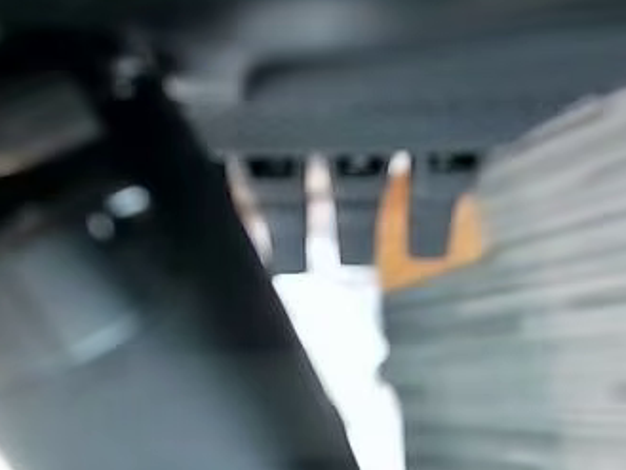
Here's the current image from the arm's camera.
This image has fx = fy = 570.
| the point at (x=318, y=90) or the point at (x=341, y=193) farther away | the point at (x=341, y=193) |
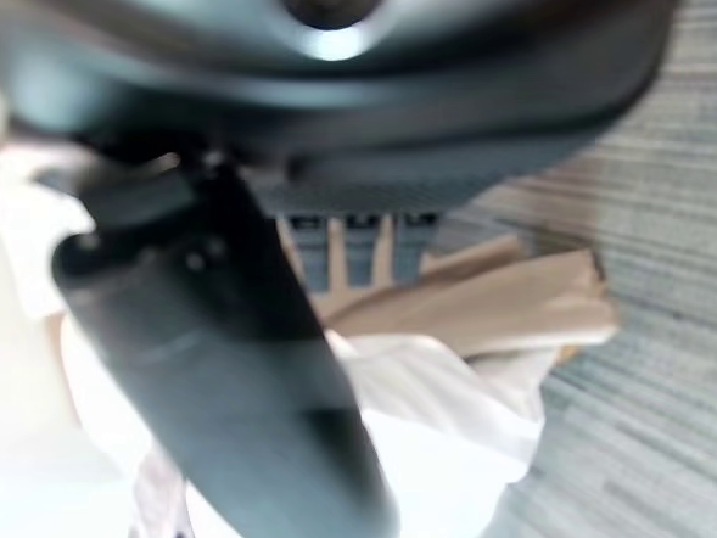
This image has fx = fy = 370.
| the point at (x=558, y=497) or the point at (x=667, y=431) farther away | the point at (x=558, y=497) |
